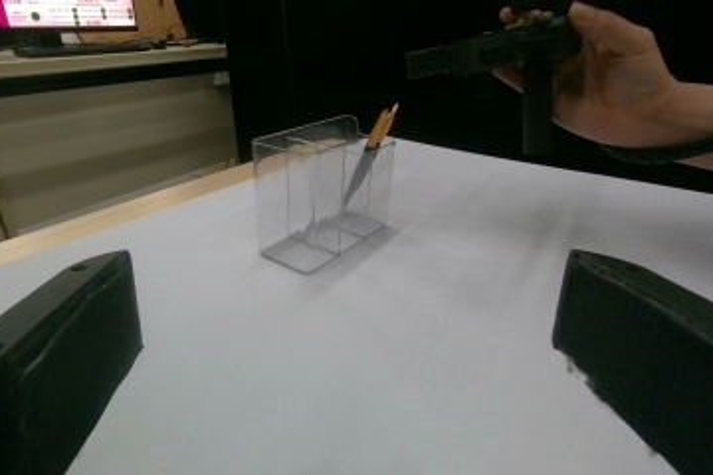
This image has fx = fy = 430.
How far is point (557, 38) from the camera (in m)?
0.316
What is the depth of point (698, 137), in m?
0.329
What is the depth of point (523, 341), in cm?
27.7
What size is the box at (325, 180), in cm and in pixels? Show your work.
True size ≈ 12.8 cm
Edges: (323, 122), (329, 261)
Size in the image = √((329 − 323)² + (261 − 122)²) = 139 px
